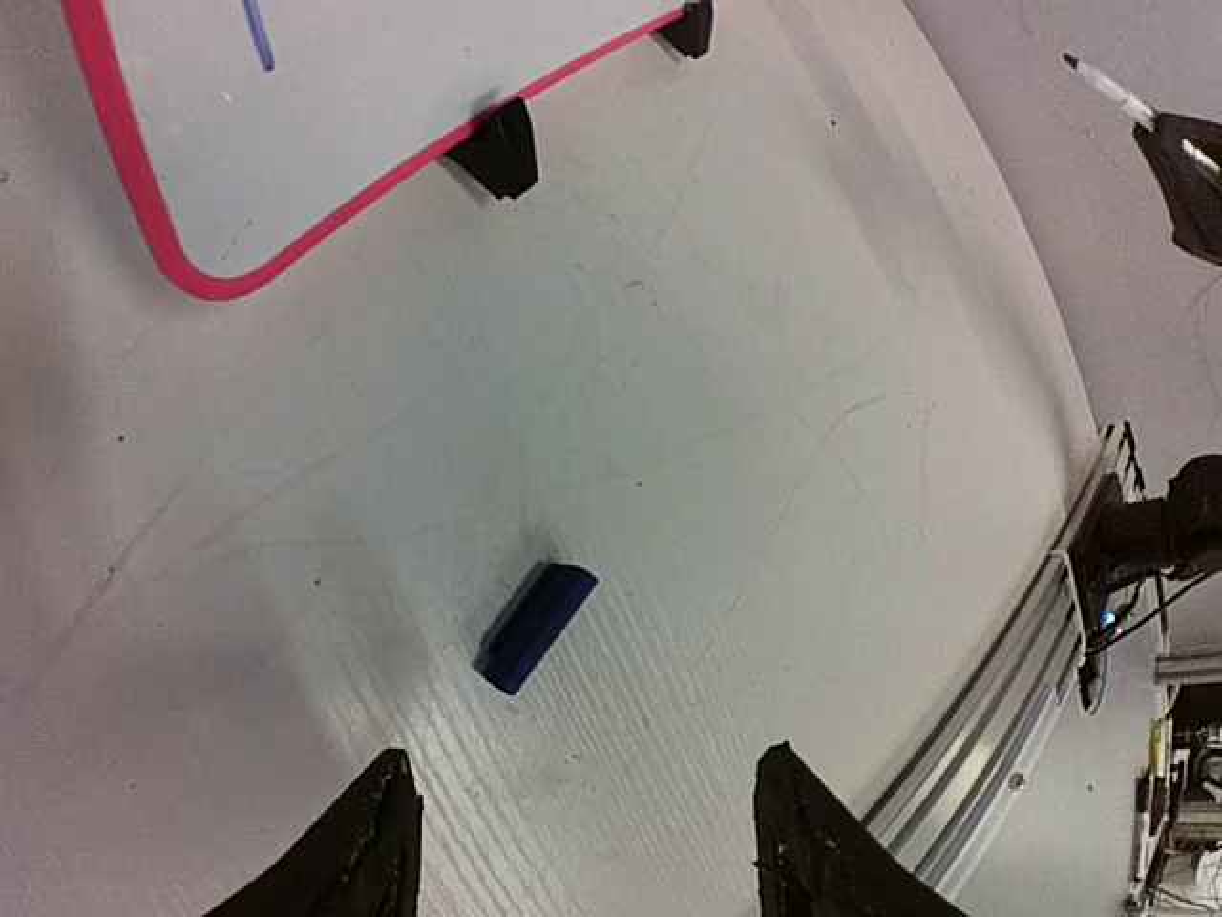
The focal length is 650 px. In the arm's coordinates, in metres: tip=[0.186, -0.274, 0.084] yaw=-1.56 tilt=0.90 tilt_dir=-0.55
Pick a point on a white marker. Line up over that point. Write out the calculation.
White marker: pixel (1093, 75)
Spot straight below the gripper: (422, 715)
Offset right in the picture ≈ 0.184 m
Offset up in the picture ≈ 0.218 m
Picture right, in the arm's axes = (cos(yaw), sin(yaw)) = (cos(-1.56), sin(-1.56)) = (0.011, -1.000)
Picture up, in the arm's axes = (-sin(yaw), cos(yaw)) = (1.000, 0.011)
Move = offset right × picture right + offset up × picture up = 0.184 × (0.011, -1.000) + 0.218 × (1.000, 0.011) = (0.220, -0.182) m
New position = tip + move = (0.186, -0.274) + (0.220, -0.182) = (0.406, -0.456) m
Distance to move = √(0.220² + (-0.182)²) = 0.286 m
Lined up before the move (within 0.02 m)? 0.286 ≥ 0.02, so no
